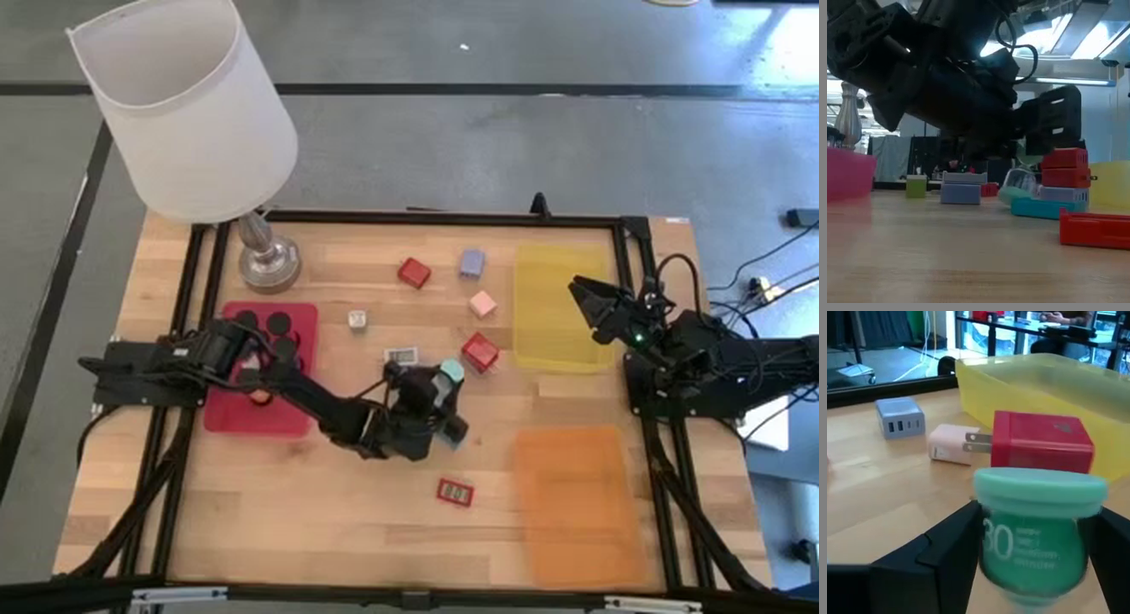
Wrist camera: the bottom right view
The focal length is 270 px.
**End effector frame, image vertical: up or down toward the red block-shaped charger at (1042, 441)?**
up

**What's the horizontal offset of the red block-shaped charger at (1042, 441) from the tool tip in this view? In centimetres, please.**
0.9 right

**fingertips to the red block-shaped charger at (1042, 441), forward component along the gripper's pointing direction only? In centimetres, please. Just the number.**
4.7

**How much should the claw move across and up or down to aim at the lavender block at (900, 417)? In centimetres, please.**
12.8 left / 0.3 up

